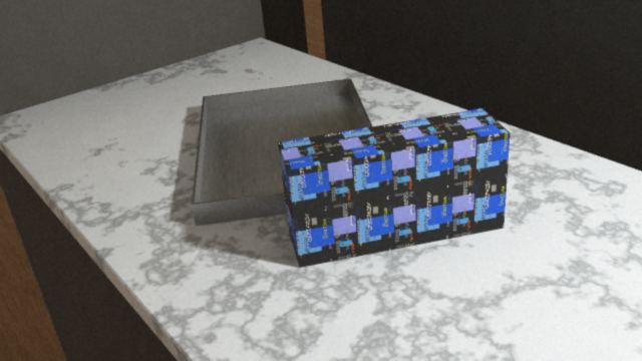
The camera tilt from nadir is 60 deg.
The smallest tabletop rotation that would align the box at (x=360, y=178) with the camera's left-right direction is 12 deg.
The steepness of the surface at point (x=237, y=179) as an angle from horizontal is 0 deg.
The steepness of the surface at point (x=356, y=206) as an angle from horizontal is 90 deg.
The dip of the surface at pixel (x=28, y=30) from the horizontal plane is 90 deg.
